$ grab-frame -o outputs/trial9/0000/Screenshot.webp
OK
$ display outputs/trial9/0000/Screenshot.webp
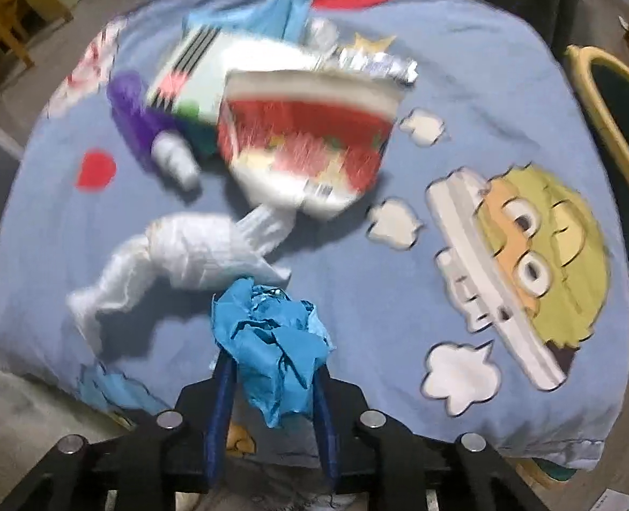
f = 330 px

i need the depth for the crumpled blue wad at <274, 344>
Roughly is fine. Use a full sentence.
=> Seen from the camera, the crumpled blue wad at <274, 344> lies at a depth of 110 mm.
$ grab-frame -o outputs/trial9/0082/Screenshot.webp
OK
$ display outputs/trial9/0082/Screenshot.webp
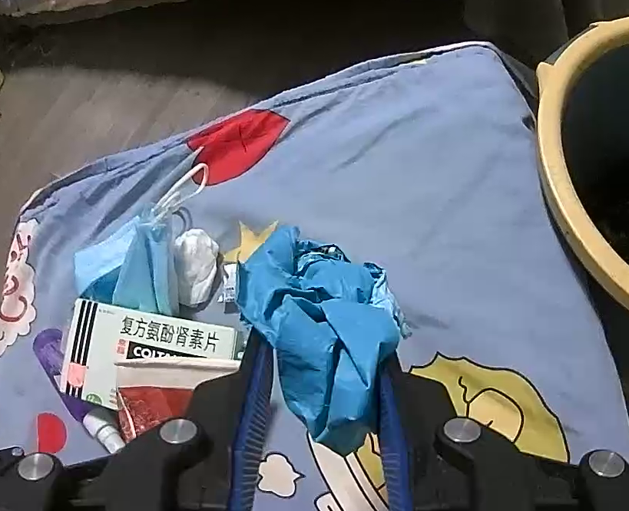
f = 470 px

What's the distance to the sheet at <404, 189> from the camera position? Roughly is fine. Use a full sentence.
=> The distance from the camera to the sheet at <404, 189> is 316 mm.
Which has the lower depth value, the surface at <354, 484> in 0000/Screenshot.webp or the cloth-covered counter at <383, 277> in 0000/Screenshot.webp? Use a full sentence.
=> Of the surface at <354, 484> in 0000/Screenshot.webp and the cloth-covered counter at <383, 277> in 0000/Screenshot.webp, the camera is closer to the surface at <354, 484> in 0000/Screenshot.webp.
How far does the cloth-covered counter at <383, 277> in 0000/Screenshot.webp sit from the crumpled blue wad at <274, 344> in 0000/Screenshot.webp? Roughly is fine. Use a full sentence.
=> The Euclidean distance from the crumpled blue wad at <274, 344> in 0000/Screenshot.webp to the cloth-covered counter at <383, 277> in 0000/Screenshot.webp measures 81 mm.
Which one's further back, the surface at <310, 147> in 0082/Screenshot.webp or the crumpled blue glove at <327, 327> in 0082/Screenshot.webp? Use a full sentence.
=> For the surface at <310, 147> in 0082/Screenshot.webp versus the crumpled blue glove at <327, 327> in 0082/Screenshot.webp, the deeper object is the surface at <310, 147> in 0082/Screenshot.webp.
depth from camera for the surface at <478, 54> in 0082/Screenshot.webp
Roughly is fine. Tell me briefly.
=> The depth of the surface at <478, 54> in 0082/Screenshot.webp is 344 mm.
